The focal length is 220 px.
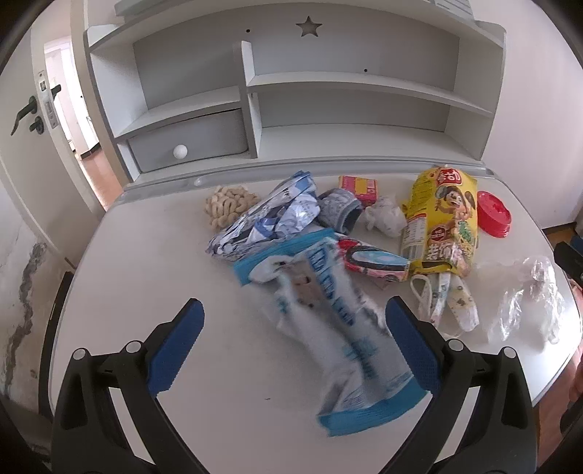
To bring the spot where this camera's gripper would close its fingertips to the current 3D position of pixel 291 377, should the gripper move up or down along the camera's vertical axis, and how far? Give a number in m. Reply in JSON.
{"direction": "down", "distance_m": 0.070}

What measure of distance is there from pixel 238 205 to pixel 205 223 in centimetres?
5.3

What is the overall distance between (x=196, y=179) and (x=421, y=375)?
37.3 cm

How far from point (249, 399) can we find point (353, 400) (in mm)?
82

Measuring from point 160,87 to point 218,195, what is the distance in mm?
356

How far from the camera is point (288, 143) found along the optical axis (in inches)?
15.21

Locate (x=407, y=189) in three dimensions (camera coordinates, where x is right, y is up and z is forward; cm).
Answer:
(16.6, 7.5, 28.9)

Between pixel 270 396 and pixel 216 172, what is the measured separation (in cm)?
32.4

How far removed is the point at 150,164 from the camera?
357 mm

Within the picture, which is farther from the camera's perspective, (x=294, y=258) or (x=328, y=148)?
(x=328, y=148)

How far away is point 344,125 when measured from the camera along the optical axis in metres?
0.440

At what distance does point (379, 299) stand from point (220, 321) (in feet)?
0.475

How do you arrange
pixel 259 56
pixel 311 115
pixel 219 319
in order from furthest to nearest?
pixel 311 115 > pixel 259 56 > pixel 219 319

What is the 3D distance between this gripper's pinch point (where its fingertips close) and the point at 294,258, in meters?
0.037

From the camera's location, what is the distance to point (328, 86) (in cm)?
26.8

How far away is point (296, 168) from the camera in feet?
1.091

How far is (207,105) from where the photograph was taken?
28.4 cm

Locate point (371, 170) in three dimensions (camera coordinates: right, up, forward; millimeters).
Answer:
(124, 111, 326)

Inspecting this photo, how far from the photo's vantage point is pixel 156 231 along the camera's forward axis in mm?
262

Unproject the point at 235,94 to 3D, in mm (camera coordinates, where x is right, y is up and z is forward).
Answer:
(-96, 244, 307)

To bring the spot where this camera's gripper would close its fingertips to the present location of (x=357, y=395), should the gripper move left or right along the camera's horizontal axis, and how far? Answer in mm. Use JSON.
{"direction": "right", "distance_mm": 38}

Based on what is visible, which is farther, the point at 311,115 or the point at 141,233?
the point at 311,115

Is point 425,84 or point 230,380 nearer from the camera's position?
point 230,380

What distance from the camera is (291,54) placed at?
0.325 m

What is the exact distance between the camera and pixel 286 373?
0.152m

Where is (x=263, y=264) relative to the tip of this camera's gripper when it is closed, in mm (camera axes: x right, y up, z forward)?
(-22, 17, 36)

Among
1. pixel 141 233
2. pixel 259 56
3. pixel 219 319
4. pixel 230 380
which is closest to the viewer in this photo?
pixel 230 380
